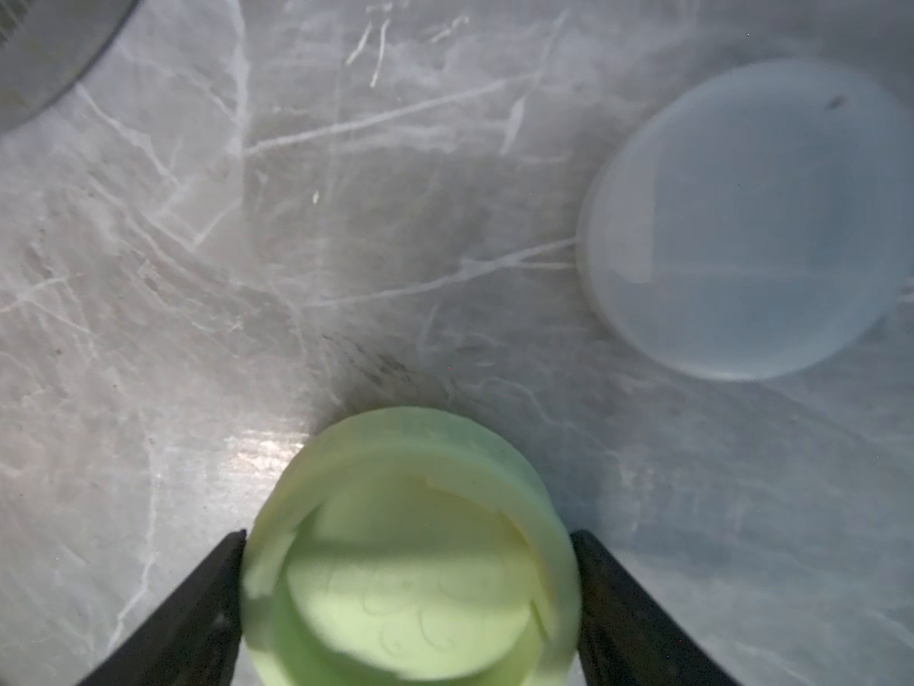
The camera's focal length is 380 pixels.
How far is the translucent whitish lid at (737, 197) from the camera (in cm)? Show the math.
Physical size ≈ 6.5 cm
Opposite edges: (662, 110), (858, 337)
Apparent size = √((858 − 662)² + (337 − 110)²) = 300 px
Depth = focal length × physical size / apparent size = 380 × 6.5 / 300 = 8.2 cm
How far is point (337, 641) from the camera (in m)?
0.09
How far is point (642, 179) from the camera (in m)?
0.08
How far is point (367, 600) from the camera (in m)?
0.09
